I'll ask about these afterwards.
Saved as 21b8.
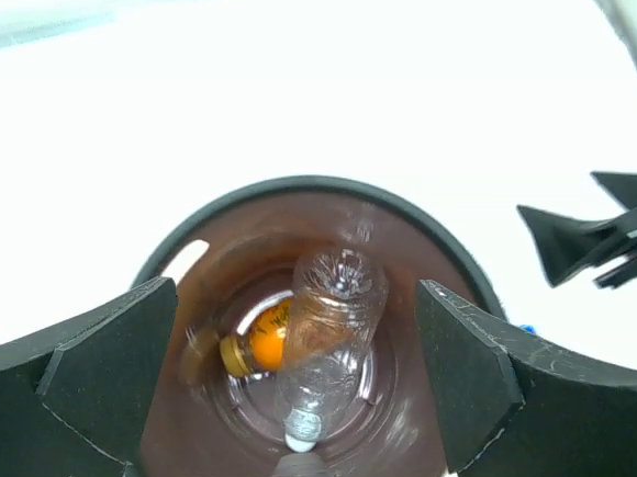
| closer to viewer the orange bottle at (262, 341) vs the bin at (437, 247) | the bin |
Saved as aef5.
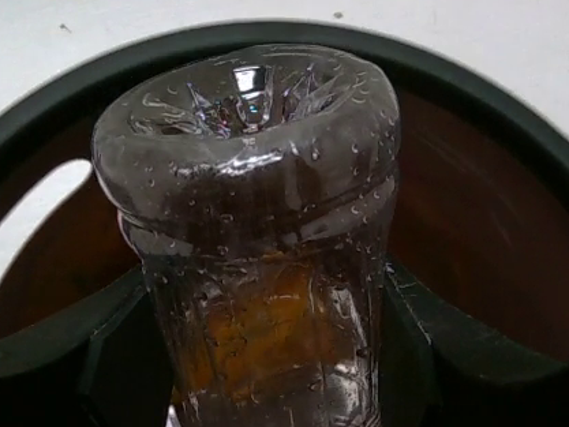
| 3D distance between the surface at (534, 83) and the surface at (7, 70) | 39.3 cm |
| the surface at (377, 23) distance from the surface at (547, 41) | 13.6 cm |
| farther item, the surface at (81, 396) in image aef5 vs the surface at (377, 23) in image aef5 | the surface at (377, 23) in image aef5 |
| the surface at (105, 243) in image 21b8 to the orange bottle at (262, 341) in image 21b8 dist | 21.1 cm |
